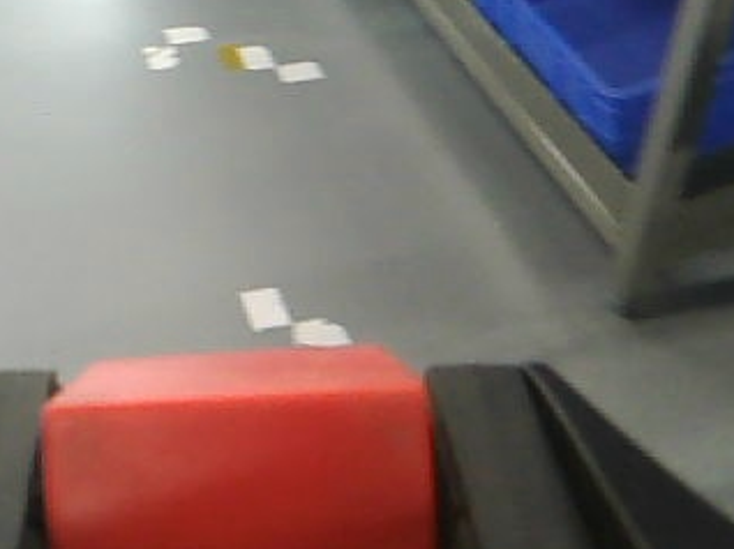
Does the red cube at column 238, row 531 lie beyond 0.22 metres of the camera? nope
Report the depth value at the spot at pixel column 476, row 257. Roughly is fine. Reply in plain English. It's about 1.6 metres away.
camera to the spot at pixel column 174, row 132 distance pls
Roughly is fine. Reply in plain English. It's roughly 1.7 metres from the lens.
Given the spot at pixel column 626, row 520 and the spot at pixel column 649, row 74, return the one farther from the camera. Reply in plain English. The spot at pixel column 649, row 74.
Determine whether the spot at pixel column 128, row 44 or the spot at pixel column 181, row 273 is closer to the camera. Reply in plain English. It looks like the spot at pixel column 181, row 273 is nearer.
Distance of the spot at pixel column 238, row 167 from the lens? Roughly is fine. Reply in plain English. Its depth is about 1.7 metres.
